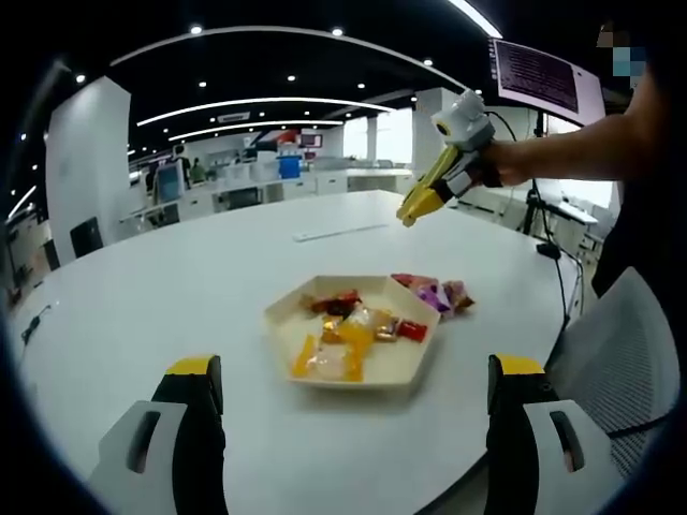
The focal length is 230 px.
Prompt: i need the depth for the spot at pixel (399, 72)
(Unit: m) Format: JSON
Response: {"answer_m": 3.378}

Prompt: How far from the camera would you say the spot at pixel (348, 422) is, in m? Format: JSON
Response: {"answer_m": 0.174}

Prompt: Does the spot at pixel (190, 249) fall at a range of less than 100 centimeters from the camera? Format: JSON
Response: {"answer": true}

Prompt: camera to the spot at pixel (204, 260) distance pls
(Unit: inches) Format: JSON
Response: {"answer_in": 19.2}

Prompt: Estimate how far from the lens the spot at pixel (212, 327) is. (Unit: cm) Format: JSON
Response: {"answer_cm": 28.0}

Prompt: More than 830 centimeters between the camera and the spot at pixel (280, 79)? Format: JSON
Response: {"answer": false}

